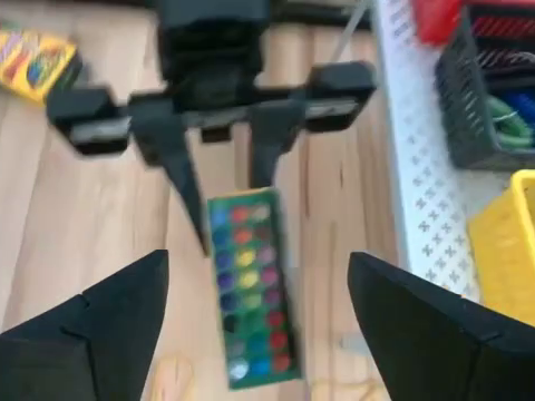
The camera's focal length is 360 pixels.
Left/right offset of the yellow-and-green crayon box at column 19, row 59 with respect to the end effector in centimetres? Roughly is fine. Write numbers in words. left: twenty-four centimetres
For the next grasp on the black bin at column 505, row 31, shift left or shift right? right
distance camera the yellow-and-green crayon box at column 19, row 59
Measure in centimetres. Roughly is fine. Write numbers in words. thirty-eight centimetres
